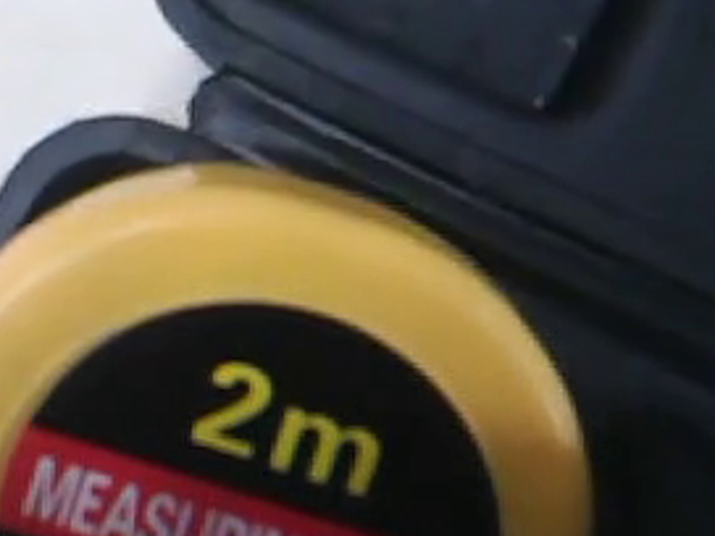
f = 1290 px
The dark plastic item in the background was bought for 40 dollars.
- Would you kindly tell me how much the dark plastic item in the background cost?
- It cost 40 dollars.
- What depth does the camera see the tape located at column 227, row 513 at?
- It's about 10 centimeters away.
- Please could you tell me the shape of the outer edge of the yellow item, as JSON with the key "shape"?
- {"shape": "rounded"}
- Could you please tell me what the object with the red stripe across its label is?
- It is a tape measure.
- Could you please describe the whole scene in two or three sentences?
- A yellow tape measure with a black and red label sits in the foreground, partly cut off by the edges of the photo. Behind it is a dark plastic object that looks like a case, with a pale surface visible in the upper left corner.
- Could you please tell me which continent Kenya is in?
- Kenya is in Africa.
